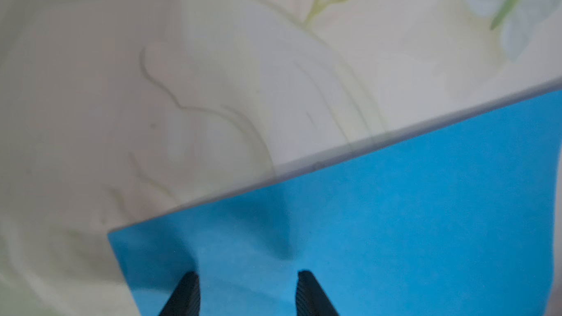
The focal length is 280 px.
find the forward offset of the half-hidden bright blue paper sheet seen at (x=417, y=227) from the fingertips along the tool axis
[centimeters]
2.5cm
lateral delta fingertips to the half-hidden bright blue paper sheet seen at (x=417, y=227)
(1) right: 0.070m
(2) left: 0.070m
(1)
